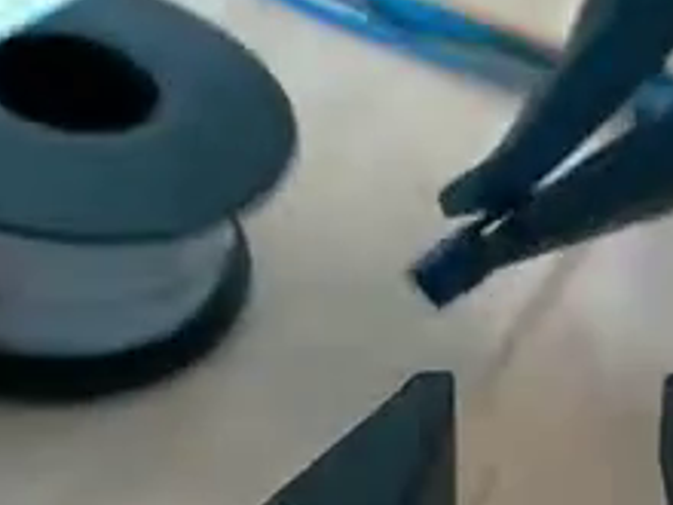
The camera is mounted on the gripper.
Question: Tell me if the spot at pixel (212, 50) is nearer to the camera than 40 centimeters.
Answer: Yes.

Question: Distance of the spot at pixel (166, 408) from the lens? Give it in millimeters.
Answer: ~158 millimeters.

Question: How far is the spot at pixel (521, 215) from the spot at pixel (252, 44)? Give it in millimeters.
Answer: ~126 millimeters.

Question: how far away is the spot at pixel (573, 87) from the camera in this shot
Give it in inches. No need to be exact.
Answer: ~6 inches.

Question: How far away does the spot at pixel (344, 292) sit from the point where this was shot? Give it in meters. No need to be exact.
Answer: ~0.19 meters.

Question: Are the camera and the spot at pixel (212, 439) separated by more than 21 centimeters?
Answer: No.

